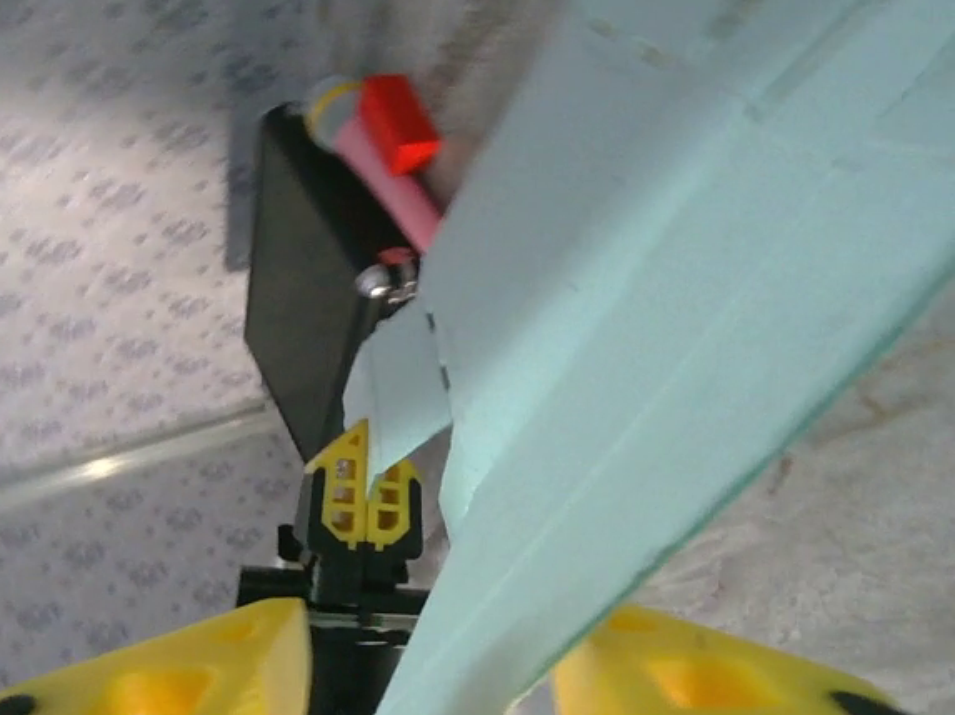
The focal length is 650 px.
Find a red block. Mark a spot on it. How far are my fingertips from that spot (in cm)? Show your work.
Where the fingertips would meet: pixel (431, 627), depth ≈ 9.3 cm
Red block: pixel (397, 122), depth ≈ 42.3 cm
Forward = object depth − fingertip depth = 42.3 − 9.3 = 33.0 cm
Right of the fingertips ≈ -1.8 cm
Down from the fingertips ≈ -20.4 cm
Total distance = √(forward² + right² + down²) = √(33.0² + (-1.8)² + (-20.4)²) = 38.8 cm
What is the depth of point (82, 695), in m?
0.07
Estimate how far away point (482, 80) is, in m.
0.38
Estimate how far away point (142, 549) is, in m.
0.87
